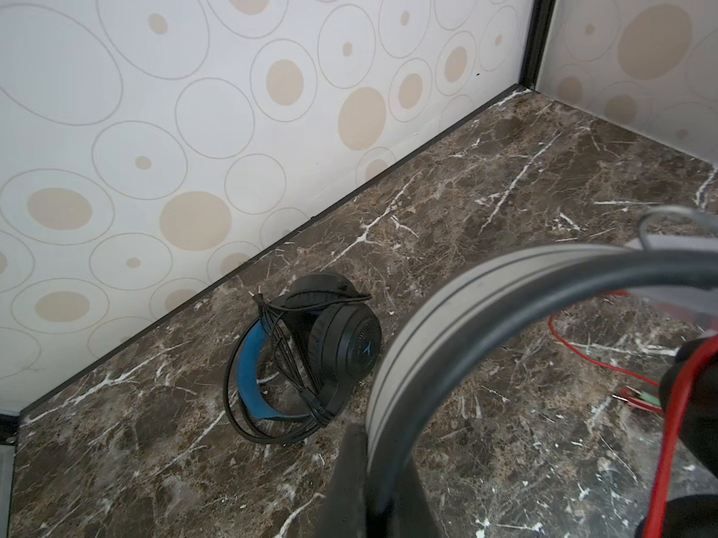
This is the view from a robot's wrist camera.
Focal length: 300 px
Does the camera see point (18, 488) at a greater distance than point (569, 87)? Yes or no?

No

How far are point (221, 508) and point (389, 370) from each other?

41.2 cm

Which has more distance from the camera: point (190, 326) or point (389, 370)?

Point (190, 326)

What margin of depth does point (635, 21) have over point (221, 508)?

12.5 cm

